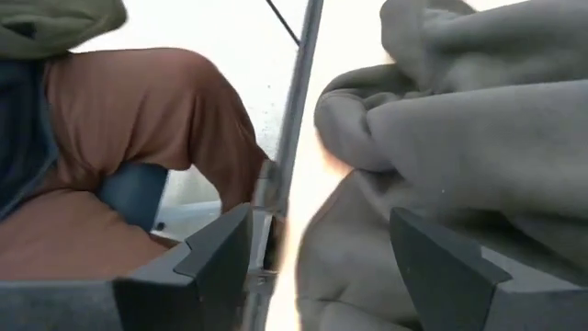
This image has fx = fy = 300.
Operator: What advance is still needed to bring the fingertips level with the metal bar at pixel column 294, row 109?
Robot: Close to 19.9 cm.
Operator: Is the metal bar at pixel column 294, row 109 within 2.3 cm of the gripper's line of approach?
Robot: Yes
